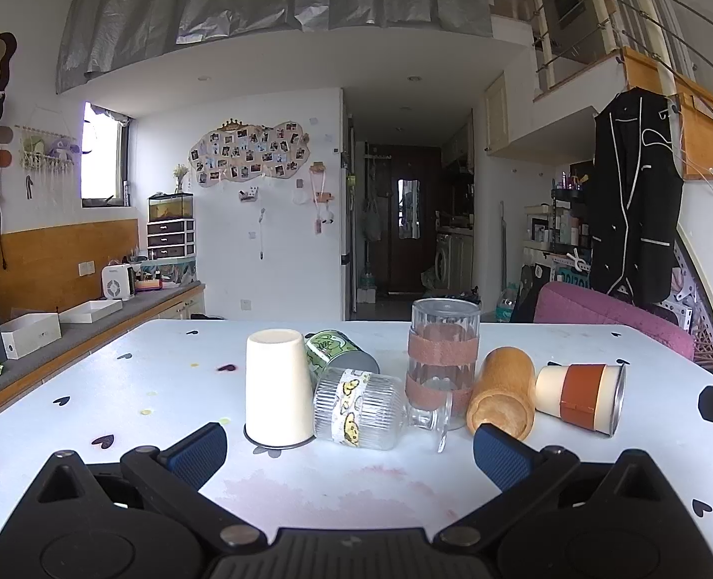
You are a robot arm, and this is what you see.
Query: Which is further off, point <551, 315> or point <418, 152>?
Result: point <418, 152>
Query: how far between point <603, 154> and the green can-like cup near <338, 354>
(in centimeters)
Result: 117.2 cm
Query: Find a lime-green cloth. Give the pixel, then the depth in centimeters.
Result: no lime-green cloth visible
Query: Where in the image can you see the white table?
Result: <100, 374>
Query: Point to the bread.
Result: not in the image
Query: Point to an orange sleeve, then give the depth in centimeters.
Result: <581, 397>, 33.1 cm
Query: Ranking the wooden cup and point <411, 106> by distance from the camera, which comes out farther?
Result: point <411, 106>
